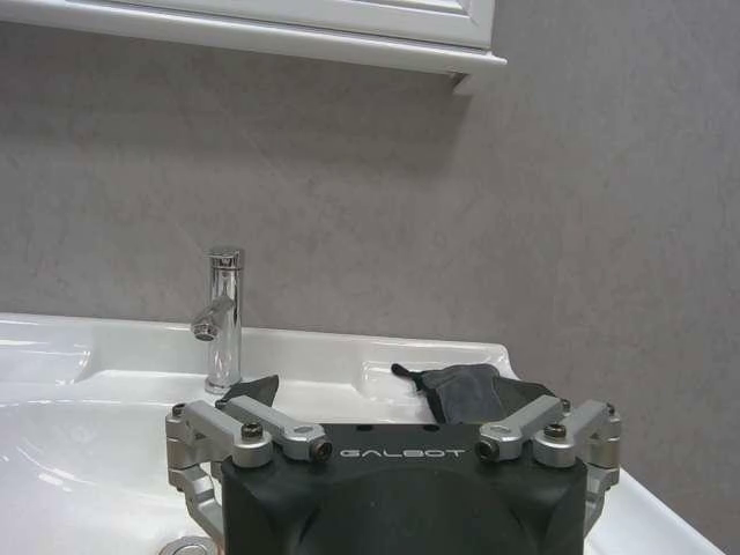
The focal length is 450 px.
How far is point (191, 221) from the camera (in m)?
0.635
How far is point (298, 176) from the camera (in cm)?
60.8
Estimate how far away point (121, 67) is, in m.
0.600
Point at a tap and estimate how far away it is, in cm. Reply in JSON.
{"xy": [216, 324], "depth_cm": 47.3}
